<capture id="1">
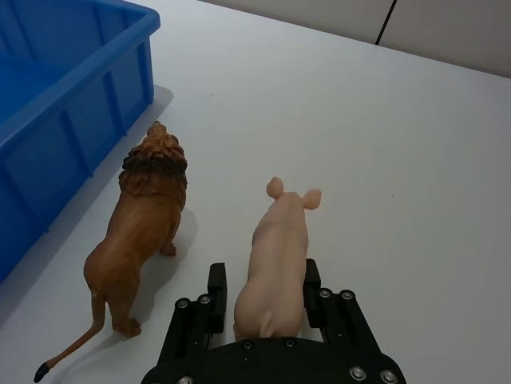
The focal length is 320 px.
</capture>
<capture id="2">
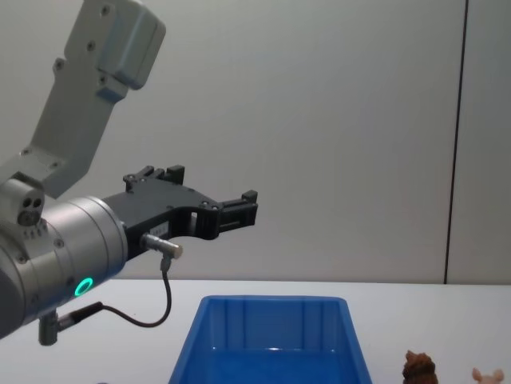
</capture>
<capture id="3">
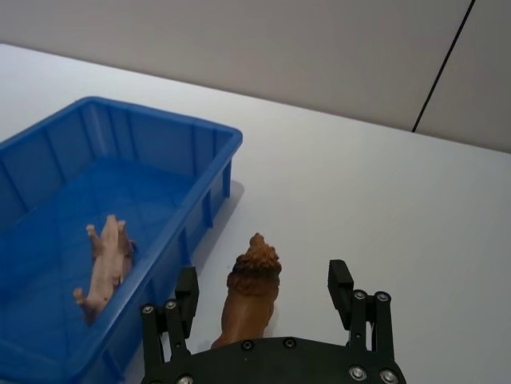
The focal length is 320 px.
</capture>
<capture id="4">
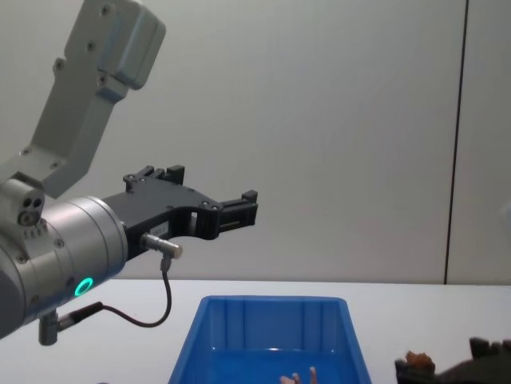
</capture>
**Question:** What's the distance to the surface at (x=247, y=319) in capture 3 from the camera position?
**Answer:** 185 mm

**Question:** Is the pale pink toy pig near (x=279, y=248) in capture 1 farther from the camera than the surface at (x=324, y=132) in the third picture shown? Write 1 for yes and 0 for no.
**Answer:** 0

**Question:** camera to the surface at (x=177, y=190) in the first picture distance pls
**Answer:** 155 mm

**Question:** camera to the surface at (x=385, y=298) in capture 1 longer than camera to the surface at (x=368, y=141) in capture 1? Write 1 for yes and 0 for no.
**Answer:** 0

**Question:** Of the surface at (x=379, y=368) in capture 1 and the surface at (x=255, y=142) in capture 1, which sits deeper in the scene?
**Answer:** The surface at (x=255, y=142) in capture 1

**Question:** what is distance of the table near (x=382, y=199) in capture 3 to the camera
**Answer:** 363 mm

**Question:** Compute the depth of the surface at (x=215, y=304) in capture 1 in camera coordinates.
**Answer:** 144 mm

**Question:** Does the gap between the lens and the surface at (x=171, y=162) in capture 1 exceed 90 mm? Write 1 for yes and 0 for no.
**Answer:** 1

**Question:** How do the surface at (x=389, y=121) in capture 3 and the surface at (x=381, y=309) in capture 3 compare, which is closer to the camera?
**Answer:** The surface at (x=381, y=309) in capture 3

